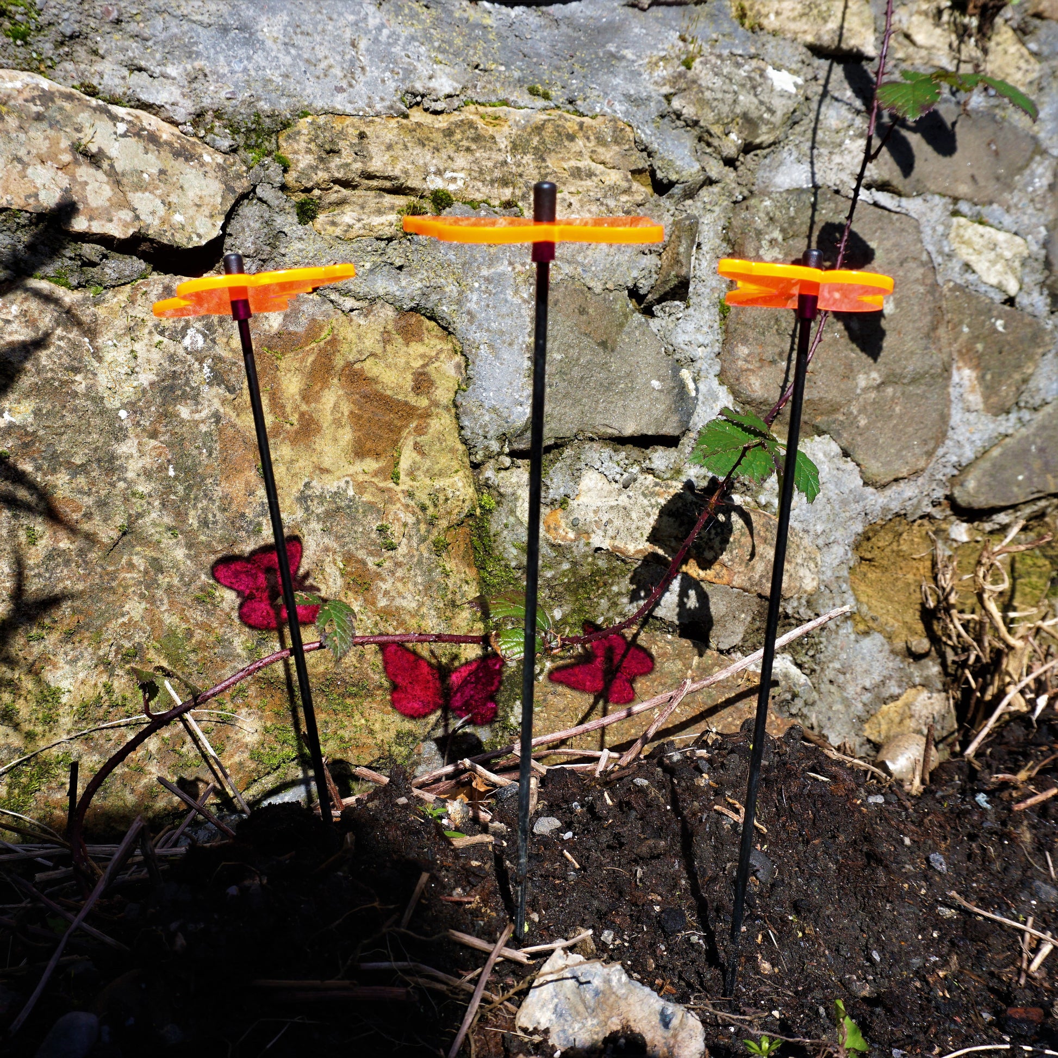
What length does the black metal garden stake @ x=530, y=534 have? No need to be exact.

Probably 266 mm.

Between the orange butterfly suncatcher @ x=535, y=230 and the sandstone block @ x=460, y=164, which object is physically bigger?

The sandstone block, I'd say.

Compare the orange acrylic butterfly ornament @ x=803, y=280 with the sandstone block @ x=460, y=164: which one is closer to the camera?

the orange acrylic butterfly ornament

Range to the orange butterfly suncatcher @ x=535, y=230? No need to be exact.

It's roughly 341 mm from the lens.

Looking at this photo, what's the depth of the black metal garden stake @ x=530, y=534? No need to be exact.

Approximately 390 mm.

